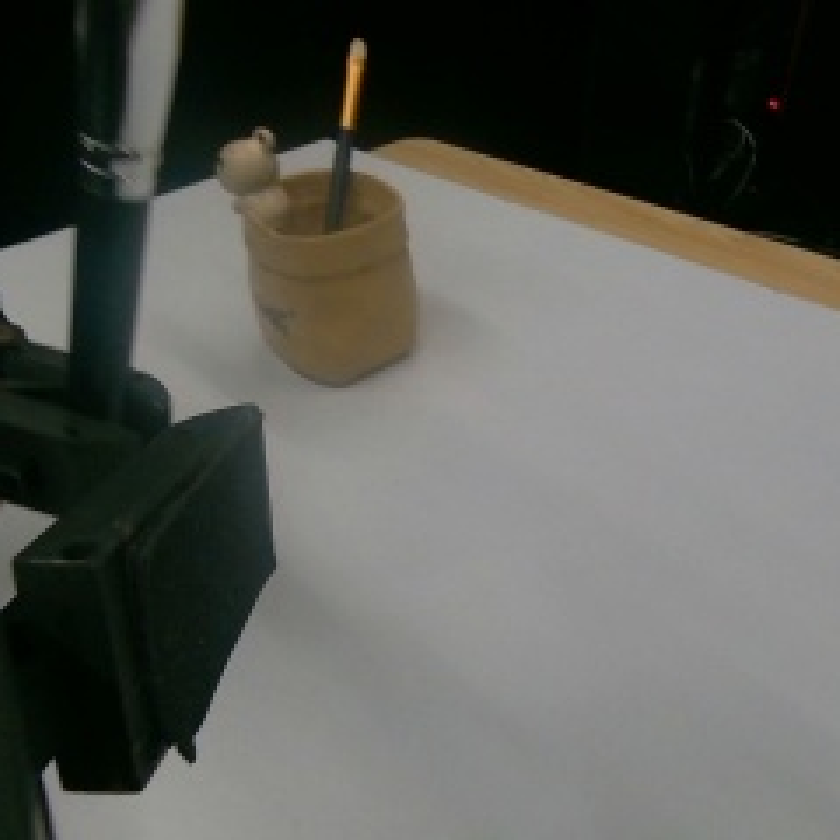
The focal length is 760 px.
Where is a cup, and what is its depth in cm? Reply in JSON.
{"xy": [330, 274], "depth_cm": 31.6}
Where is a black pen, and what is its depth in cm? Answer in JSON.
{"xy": [134, 43], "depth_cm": 11.3}
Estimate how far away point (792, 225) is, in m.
1.957
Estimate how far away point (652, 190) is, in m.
1.621
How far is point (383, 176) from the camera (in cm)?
56.5
